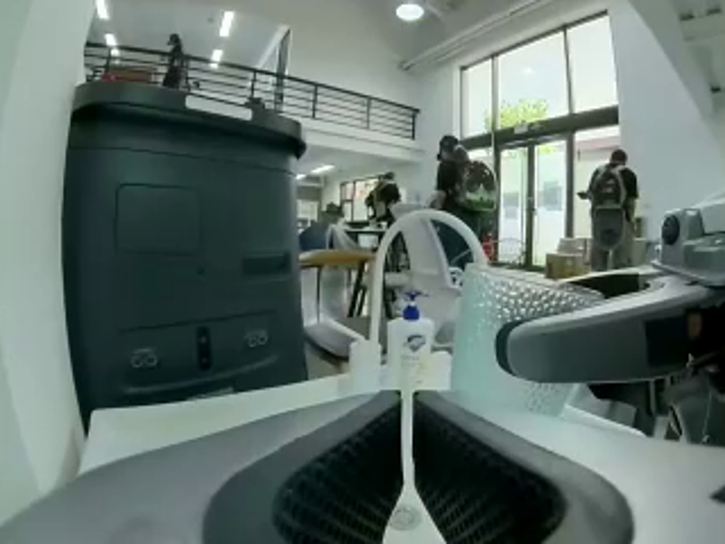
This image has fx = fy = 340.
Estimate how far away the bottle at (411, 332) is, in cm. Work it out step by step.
Actual size ~ 17.7 cm
Edges: (411, 295), (411, 388)
Apparent size = 388 - 295 = 93 px
Depth = focal length * actual size / apparent size = 340 * 17.7 / 93 = 64.7 cm
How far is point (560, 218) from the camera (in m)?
5.233
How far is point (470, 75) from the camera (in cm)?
645.0
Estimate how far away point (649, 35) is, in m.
3.599
